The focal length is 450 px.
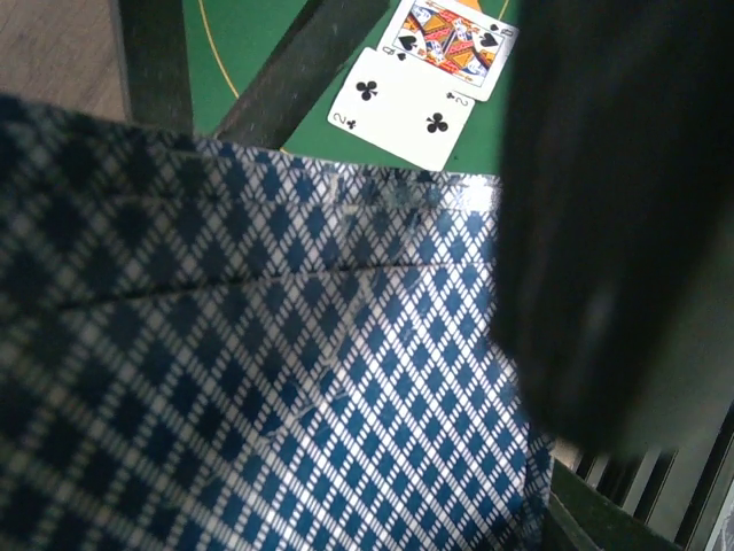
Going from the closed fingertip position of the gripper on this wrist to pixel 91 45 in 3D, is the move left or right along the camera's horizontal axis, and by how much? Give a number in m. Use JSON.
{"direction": "left", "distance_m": 0.195}

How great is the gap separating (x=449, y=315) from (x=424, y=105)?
0.28 m

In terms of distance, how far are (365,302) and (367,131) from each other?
0.28 meters

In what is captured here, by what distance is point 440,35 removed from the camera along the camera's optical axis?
31.1 centimetres

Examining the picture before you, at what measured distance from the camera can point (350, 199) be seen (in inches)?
1.80

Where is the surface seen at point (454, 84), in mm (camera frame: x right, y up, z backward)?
(57, 134, -308)

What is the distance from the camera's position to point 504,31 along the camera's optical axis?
31.3cm

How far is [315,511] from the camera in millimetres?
45

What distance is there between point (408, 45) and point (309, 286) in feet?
1.03

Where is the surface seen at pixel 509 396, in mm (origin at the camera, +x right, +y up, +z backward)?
(17, -14, -54)

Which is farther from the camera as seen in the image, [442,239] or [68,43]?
[68,43]

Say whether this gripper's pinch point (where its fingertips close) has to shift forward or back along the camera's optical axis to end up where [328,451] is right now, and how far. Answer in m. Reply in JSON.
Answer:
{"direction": "back", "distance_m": 0.050}

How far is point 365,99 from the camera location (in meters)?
0.30

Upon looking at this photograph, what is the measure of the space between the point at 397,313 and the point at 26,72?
1.248ft

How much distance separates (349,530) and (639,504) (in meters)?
0.32

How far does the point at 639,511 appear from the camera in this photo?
28.6 cm

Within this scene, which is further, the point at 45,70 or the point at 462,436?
the point at 45,70

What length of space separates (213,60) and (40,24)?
124 millimetres

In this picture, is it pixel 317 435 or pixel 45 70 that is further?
pixel 45 70

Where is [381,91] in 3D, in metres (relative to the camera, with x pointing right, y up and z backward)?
(0.007, 0.128, -0.305)

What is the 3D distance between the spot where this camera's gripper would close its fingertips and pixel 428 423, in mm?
49

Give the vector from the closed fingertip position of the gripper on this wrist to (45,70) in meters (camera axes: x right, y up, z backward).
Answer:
(-0.225, 0.178, -0.210)

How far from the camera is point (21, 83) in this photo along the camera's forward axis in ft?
1.00

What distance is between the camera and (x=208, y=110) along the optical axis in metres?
0.30

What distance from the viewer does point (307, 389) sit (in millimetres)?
43
